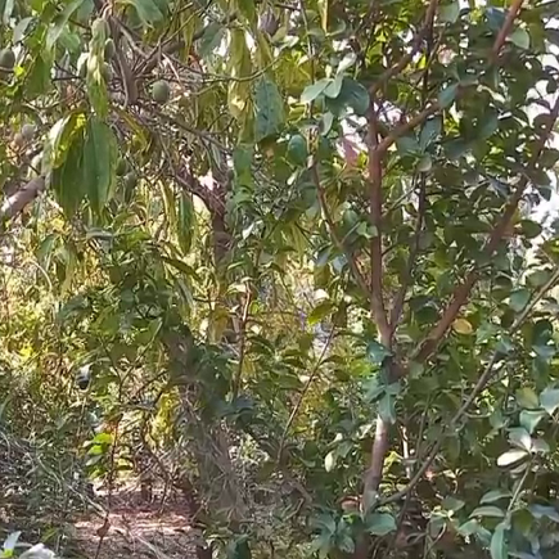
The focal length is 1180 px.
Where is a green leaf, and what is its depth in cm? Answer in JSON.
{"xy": [99, 161], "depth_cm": 200.8}
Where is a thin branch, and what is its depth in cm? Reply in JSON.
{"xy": [537, 152], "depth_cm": 233.7}
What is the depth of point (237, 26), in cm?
223.7
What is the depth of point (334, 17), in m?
2.368
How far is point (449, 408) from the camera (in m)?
2.370
